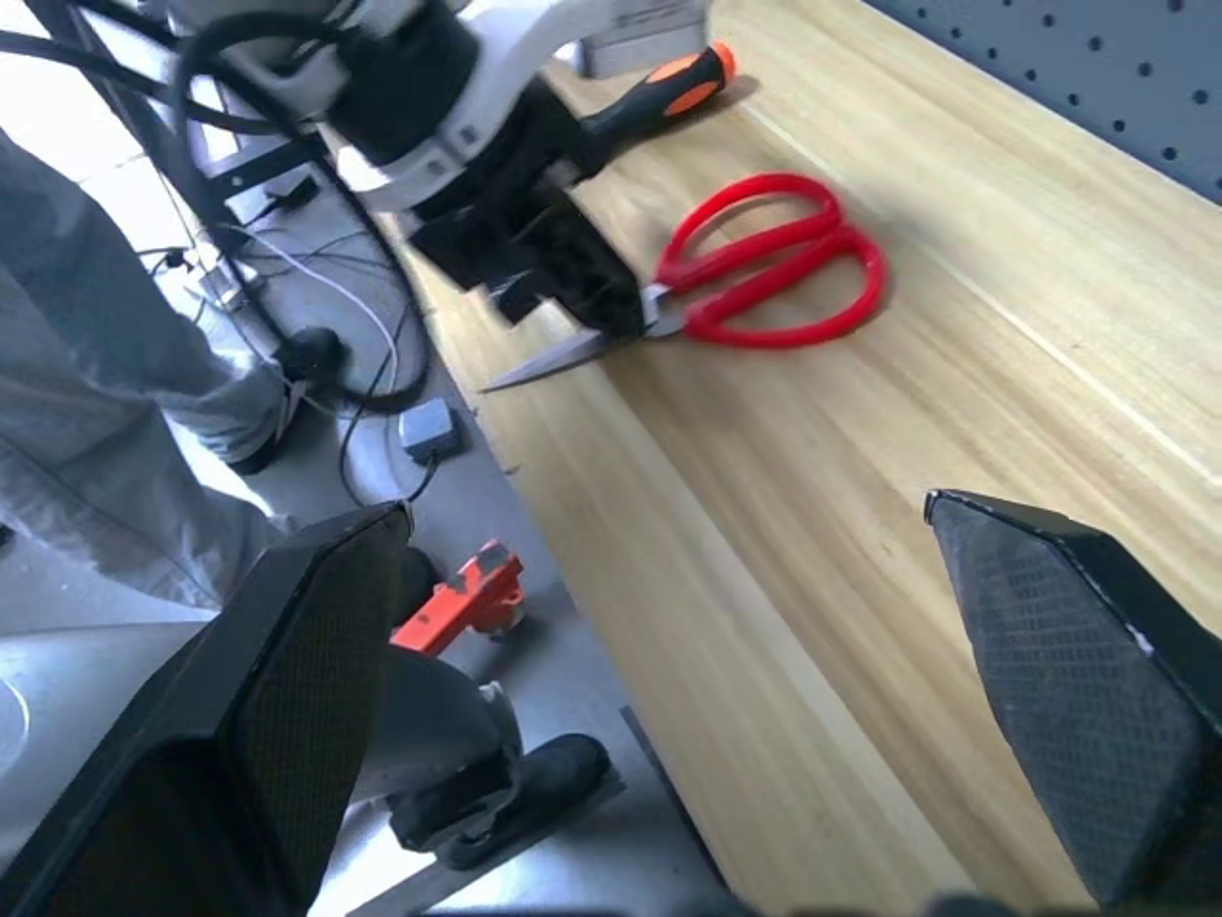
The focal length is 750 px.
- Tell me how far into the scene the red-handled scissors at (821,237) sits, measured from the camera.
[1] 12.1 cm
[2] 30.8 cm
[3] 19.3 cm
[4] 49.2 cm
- 2
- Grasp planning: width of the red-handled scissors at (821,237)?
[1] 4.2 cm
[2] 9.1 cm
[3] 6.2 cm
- 2
